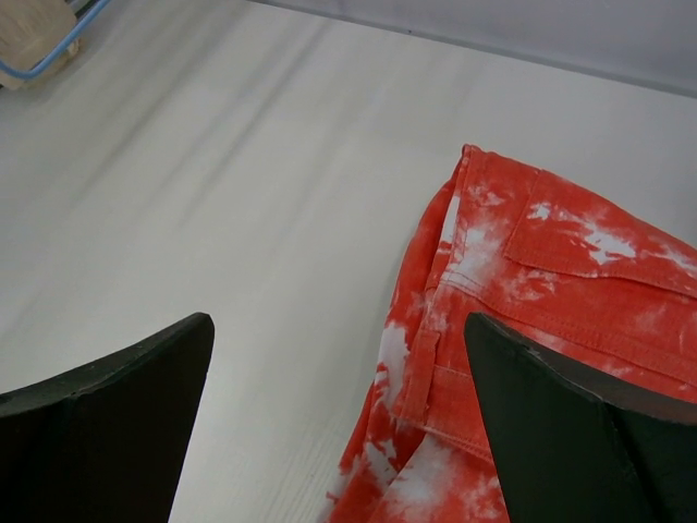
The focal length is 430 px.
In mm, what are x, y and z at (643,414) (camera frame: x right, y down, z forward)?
(45, 23, 64)

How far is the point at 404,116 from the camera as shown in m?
0.552

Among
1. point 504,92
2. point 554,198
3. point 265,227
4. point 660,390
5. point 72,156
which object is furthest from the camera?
point 72,156

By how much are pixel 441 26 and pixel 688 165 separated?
1.232 ft

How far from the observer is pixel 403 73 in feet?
1.929

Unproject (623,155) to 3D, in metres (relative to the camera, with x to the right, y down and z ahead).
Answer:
(0.317, -0.127, 0.486)

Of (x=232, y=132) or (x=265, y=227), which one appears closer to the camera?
(x=265, y=227)

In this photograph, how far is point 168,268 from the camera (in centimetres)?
48.9

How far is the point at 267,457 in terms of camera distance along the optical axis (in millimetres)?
385

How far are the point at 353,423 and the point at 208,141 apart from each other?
0.410m

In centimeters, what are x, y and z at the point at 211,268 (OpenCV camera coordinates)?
(-15.4, 0.4, 48.2)

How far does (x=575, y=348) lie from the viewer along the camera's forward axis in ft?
0.843

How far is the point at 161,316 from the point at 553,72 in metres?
0.573

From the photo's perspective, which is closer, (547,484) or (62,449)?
(62,449)

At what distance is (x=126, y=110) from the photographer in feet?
2.044

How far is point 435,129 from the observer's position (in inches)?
21.10

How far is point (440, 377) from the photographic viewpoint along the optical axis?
265 mm

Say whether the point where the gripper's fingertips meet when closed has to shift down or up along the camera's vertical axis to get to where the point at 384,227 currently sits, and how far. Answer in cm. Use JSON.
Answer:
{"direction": "up", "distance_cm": 6.3}

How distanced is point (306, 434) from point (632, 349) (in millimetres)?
272

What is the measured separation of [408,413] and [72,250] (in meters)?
0.468

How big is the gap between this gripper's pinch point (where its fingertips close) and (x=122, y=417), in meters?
0.075

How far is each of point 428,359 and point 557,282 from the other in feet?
0.316

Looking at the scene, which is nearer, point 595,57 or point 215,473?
point 215,473

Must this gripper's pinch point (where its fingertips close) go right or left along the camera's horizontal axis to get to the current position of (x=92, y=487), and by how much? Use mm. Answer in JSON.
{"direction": "left", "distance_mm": 44}

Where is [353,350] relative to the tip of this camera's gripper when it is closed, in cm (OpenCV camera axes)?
(0.9, 6.4, 27.2)

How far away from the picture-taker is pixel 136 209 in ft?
1.754

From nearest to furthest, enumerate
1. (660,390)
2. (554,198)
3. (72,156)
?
1. (660,390)
2. (554,198)
3. (72,156)
